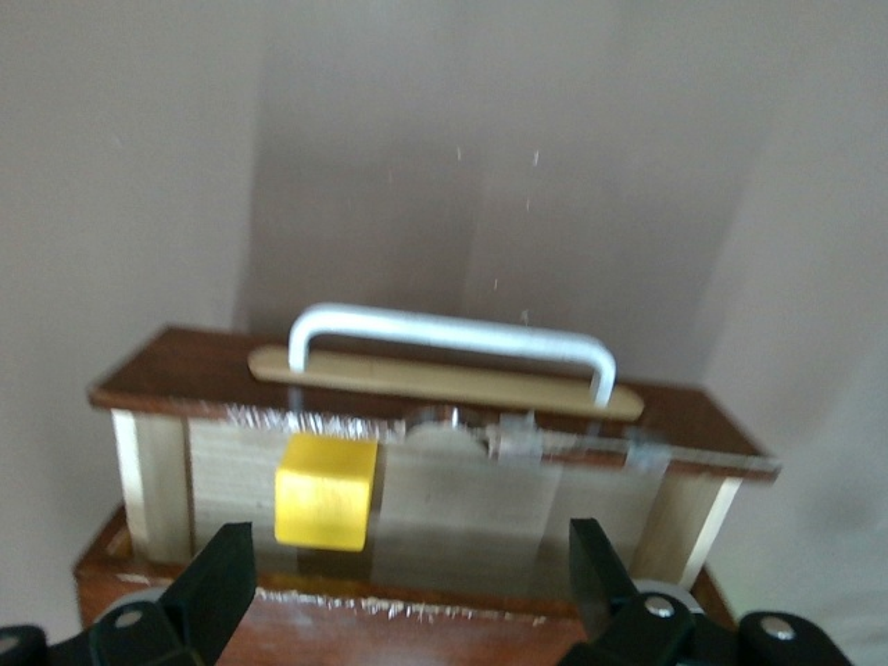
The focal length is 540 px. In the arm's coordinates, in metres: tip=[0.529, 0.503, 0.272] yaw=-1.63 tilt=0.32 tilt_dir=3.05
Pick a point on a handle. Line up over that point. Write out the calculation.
Handle: pixel (325, 318)
Where the gripper would land: (432, 267)
Error right in the picture ≈ -0.047 m
Error up in the picture ≈ 0.022 m (measured parallel to the ground, though from here the point appears below the landing spot)
Picture right, in the arm's axes = (cos(yaw), sin(yaw)) = (cos(-1.63), sin(-1.63)) = (-0.059, -0.998)
Picture up, in the arm's axes = (-sin(yaw), cos(yaw)) = (0.998, -0.059)
Move = error right × picture right + error up × picture up = -0.047 × (-0.059, -0.998) + 0.022 × (0.998, -0.059) = (0.025, 0.046) m
New position = tip + move = (0.529, 0.503) + (0.025, 0.046) = (0.554, 0.549) m
Distance to move = √(0.025² + 0.046²) = 0.052 m
Already lined up (within 0.02 m)? 0.052 ≥ 0.02, so no
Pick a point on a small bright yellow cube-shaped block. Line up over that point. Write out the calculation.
Small bright yellow cube-shaped block: pixel (325, 472)
Where the gripper would land: (432, 267)
Error right in the picture ≈ -0.053 m
Error up in the picture ≈ -0.059 m
Picture right, in the arm's axes = (cos(yaw), sin(yaw)) = (cos(-1.63), sin(-1.63)) = (-0.059, -0.998)
Picture up, in the arm's axes = (-sin(yaw), cos(yaw)) = (0.998, -0.059)
Move = error right × picture right + error up × picture up = -0.053 × (-0.059, -0.998) + (-0.059) × (0.998, -0.059) = (-0.056, 0.056) m
New position = tip + move = (0.529, 0.503) + (-0.056, 0.056) = (0.473, 0.559) m
Distance to move = √((-0.056)² + 0.056²) = 0.079 m
Already lined up (within 0.02 m)? 0.079 ≥ 0.02, so no
